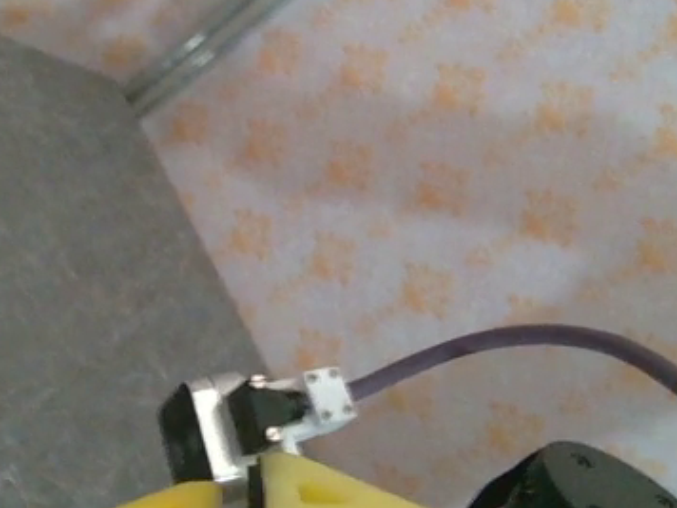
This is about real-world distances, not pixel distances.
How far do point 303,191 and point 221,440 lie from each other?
1.682 feet

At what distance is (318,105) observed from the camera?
2.459ft

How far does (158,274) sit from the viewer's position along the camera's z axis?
2.051 feet

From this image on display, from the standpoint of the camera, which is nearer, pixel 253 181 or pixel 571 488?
pixel 571 488

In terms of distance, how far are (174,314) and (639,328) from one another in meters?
0.379

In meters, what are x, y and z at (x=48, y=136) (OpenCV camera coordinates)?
(-0.242, -0.098, 0.594)

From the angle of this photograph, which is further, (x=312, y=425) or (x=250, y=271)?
(x=250, y=271)

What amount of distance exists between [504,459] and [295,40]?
44.3cm

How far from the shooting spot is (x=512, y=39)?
2.257 ft

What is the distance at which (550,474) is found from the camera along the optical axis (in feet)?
0.754

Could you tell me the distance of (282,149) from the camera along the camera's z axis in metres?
0.761

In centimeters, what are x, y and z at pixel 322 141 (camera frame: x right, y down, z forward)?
(-1.8, -11.2, 74.7)

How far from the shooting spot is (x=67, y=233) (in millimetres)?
541

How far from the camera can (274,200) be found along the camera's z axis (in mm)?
763

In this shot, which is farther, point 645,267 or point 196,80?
point 196,80

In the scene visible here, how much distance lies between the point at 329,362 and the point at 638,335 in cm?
26.7

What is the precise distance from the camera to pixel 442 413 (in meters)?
0.697

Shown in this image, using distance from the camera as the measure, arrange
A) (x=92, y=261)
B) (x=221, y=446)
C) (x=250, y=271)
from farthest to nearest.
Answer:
(x=250, y=271)
(x=92, y=261)
(x=221, y=446)

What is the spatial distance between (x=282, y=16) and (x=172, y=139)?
179 millimetres

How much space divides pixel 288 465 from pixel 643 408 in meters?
0.613

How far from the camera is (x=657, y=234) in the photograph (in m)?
0.646

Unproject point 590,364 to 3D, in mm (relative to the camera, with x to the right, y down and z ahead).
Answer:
(205, 90, 659)

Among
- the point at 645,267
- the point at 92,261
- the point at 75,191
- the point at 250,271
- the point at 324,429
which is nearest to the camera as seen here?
the point at 324,429
